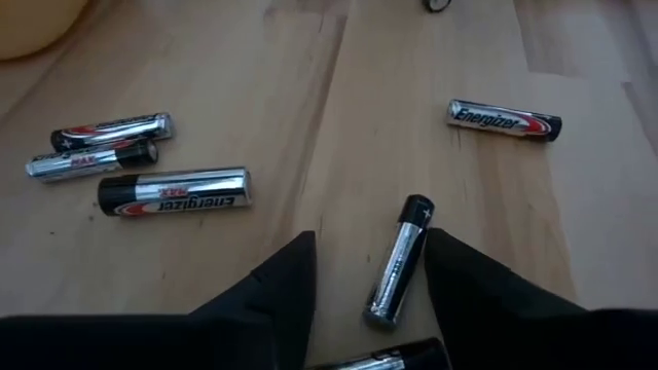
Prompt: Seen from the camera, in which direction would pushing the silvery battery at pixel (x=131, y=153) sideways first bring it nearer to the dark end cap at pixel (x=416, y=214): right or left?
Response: right

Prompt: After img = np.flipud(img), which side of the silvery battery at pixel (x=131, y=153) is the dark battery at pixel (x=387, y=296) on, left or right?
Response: right

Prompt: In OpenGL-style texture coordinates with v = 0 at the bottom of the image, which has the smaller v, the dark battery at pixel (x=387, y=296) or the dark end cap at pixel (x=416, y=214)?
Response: the dark battery

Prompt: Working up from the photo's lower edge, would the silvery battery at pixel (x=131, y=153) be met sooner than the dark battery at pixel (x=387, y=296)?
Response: no

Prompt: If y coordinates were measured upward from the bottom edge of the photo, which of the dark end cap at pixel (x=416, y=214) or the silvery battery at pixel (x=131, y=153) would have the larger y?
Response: the silvery battery

